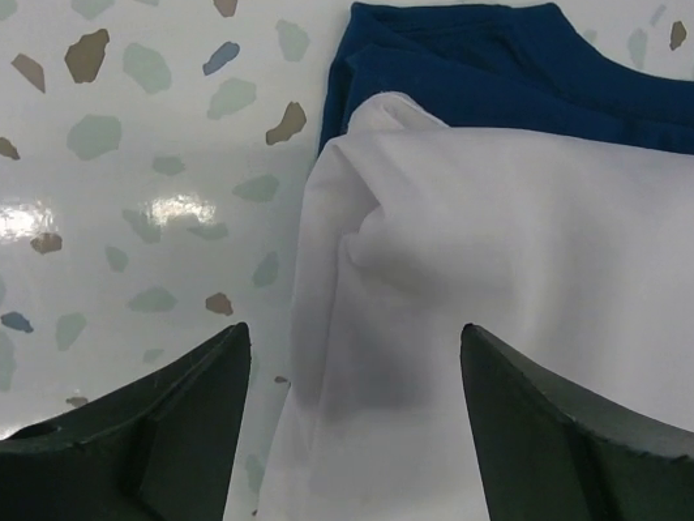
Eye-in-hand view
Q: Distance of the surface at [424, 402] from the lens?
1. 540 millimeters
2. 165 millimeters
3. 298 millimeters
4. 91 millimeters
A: 2. 165 millimeters
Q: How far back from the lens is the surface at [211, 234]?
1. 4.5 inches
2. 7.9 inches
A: 2. 7.9 inches
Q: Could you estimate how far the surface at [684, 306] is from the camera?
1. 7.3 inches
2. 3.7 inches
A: 1. 7.3 inches
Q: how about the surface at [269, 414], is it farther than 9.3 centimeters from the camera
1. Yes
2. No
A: 1. Yes
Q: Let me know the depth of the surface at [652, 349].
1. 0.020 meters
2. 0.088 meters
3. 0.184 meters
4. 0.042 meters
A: 3. 0.184 meters
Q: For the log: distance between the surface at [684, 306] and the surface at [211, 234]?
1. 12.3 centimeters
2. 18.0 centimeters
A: 2. 18.0 centimeters
